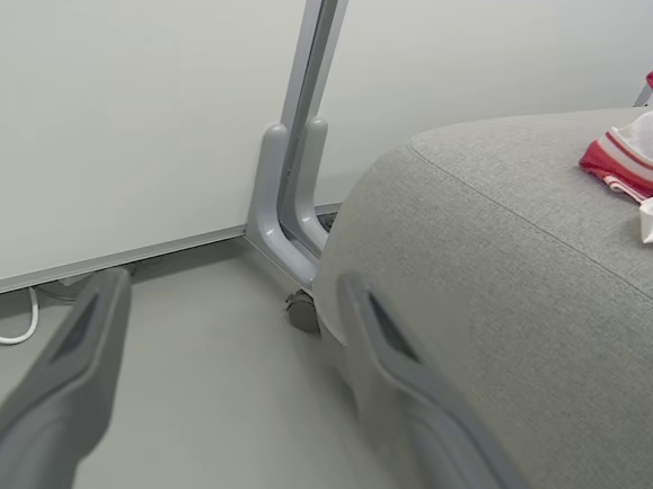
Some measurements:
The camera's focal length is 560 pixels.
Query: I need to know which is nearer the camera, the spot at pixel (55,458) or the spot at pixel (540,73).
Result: the spot at pixel (55,458)
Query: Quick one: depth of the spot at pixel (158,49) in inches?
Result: 22.9 inches
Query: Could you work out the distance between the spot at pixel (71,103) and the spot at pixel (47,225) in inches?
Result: 6.0 inches
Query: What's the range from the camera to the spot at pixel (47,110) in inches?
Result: 21.0 inches
